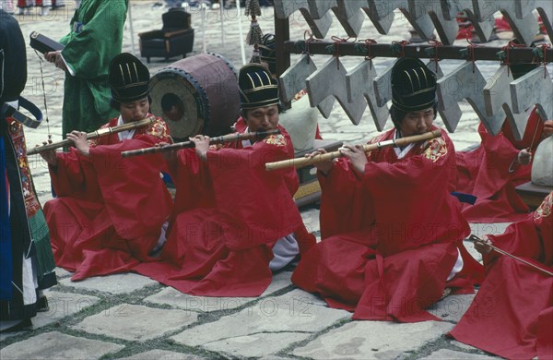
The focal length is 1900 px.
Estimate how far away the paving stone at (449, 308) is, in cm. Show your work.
Opposite edges: (428, 311), (475, 294)
Actual span ≈ 27.3 cm
Apparent span = √((475 − 428)² + (311 − 294)²) = 50 px
Distance = focal length × actual span / apparent span = 1900 × 27.3 / 50 = 1037.4 cm
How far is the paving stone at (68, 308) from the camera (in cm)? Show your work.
Opposite edges: (32, 328), (99, 298)
Actual span ≈ 42.9 cm
Apparent span = √((99 − 32)² + (328 − 298)²) = 73 px
Distance = focal length × actual span / apparent span = 1900 × 42.9 / 73 = 1116.6 cm
